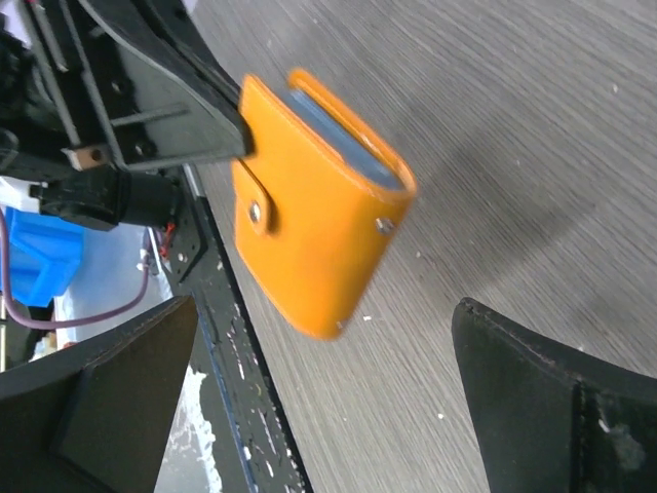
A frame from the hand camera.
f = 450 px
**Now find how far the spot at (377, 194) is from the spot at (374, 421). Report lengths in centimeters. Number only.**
18.9

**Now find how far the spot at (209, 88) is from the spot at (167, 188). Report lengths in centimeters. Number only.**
36.0

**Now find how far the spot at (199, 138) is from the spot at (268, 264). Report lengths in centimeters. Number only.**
6.4

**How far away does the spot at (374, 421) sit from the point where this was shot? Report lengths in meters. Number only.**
0.284

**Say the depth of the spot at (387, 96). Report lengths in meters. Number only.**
0.312

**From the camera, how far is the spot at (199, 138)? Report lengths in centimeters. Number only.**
19.4

